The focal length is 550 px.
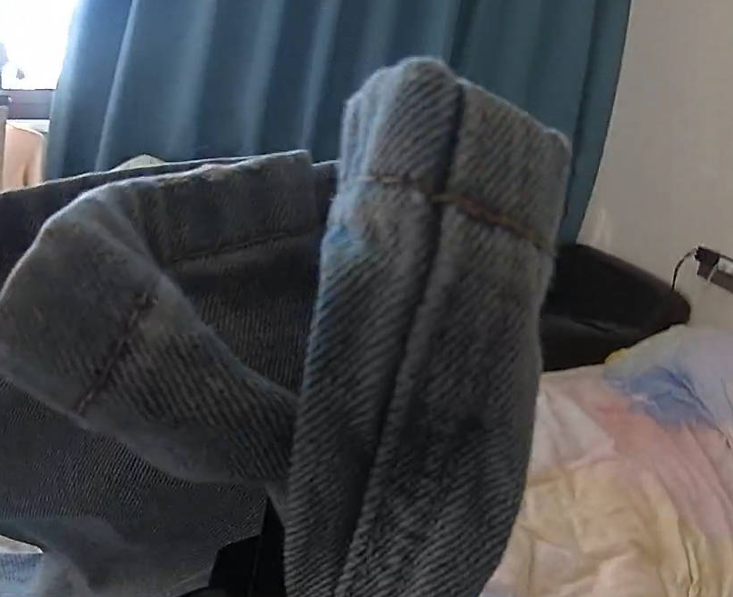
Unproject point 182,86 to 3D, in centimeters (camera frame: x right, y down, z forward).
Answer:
(-48.0, -58.4, 134.1)

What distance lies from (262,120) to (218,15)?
33.0cm

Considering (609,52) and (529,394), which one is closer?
(529,394)

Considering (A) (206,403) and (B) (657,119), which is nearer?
(A) (206,403)

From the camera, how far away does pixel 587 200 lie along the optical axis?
1.84 metres

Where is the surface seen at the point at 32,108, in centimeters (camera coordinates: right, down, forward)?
(-92.3, -56.9, 127.4)

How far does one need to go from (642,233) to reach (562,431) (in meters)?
1.22

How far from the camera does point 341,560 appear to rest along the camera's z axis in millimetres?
68

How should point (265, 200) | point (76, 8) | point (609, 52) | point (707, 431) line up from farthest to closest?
point (609, 52) → point (76, 8) → point (707, 431) → point (265, 200)

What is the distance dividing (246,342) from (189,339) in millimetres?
27

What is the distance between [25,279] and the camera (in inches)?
2.82

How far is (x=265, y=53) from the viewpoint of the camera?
1.38 metres

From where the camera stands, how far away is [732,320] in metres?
1.23

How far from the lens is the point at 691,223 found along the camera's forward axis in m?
1.40

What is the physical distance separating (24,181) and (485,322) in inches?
62.63

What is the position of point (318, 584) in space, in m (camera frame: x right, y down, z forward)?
(-0.006, 0.040, 0.068)

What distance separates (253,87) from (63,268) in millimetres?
1475

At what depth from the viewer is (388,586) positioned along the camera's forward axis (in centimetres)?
6.4

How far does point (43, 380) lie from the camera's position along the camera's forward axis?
7.1 cm

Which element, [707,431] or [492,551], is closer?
[492,551]

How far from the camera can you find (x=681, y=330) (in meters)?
0.96

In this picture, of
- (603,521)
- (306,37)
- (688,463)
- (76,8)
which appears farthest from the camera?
(306,37)

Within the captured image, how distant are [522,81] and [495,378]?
177.8 cm
